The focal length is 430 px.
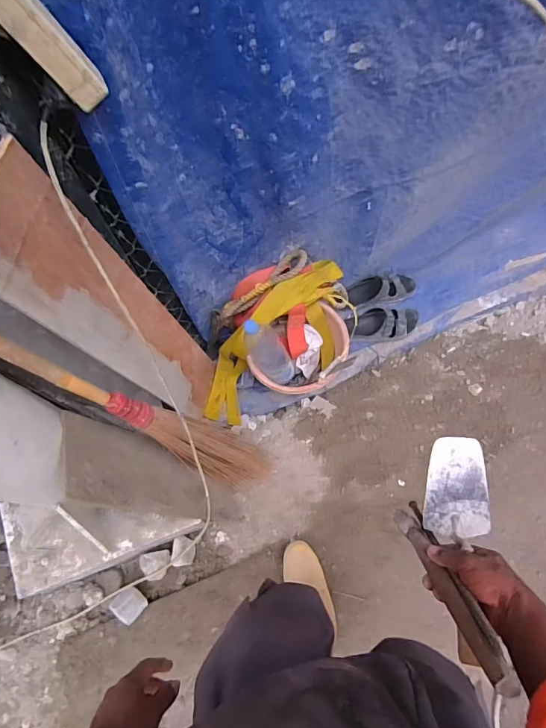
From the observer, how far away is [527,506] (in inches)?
47.01

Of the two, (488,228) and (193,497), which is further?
(488,228)

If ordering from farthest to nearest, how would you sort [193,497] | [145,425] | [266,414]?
1. [266,414]
2. [193,497]
3. [145,425]

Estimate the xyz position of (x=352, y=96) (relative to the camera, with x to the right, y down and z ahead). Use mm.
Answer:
(149, -496, 867)

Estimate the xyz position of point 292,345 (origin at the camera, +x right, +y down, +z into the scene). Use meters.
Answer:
(0.055, -0.041, 1.225)

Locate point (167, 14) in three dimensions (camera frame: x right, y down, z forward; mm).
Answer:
(-142, -460, 625)

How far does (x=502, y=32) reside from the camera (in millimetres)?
862

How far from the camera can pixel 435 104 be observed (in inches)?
37.31

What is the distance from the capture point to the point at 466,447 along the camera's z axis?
611mm

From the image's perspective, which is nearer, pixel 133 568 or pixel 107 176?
pixel 107 176

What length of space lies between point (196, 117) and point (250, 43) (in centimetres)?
14.2

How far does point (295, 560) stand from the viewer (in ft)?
3.662

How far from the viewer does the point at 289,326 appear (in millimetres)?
1197

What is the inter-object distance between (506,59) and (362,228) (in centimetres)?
44.0

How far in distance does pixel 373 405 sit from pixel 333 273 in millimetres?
431

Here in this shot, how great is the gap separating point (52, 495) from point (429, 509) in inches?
30.07

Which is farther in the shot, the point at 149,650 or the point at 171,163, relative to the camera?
the point at 149,650

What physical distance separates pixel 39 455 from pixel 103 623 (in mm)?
675

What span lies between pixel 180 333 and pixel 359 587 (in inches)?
32.92

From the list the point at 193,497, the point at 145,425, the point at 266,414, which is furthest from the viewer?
the point at 266,414

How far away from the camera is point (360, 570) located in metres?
1.143

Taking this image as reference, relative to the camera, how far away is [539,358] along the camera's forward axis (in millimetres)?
1379

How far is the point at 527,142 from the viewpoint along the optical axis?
1181 millimetres
